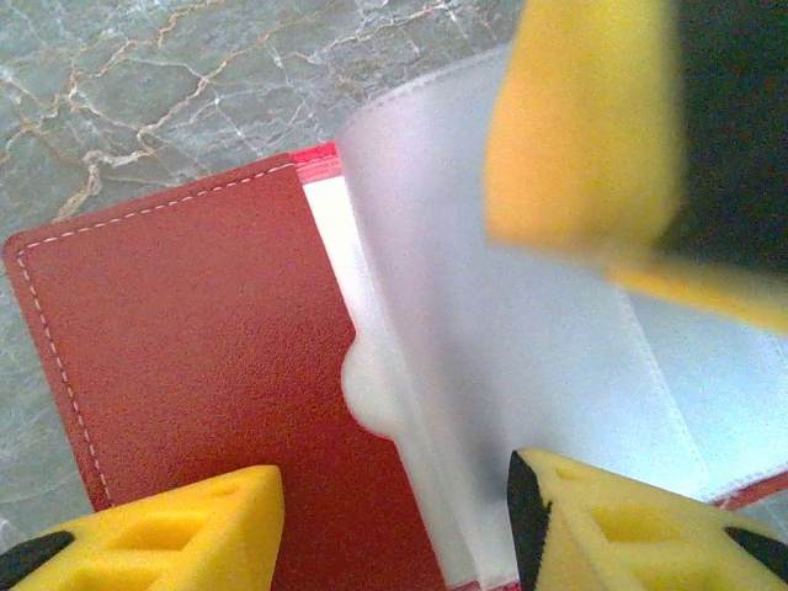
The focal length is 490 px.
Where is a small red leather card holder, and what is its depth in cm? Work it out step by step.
Pixel: (187, 317)
Endpoints: (79, 464), (339, 372)
Span in pixels = √((339 − 79)² + (464 − 372)²) = 276 px
Physical span ≈ 5.2 cm
Distance from the camera = focal length × physical span ÷ span in pixels = 490 × 5.2 ÷ 276 = 9.2 cm
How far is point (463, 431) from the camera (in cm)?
9.9
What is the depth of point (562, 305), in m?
0.102
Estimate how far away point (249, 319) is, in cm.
9.6
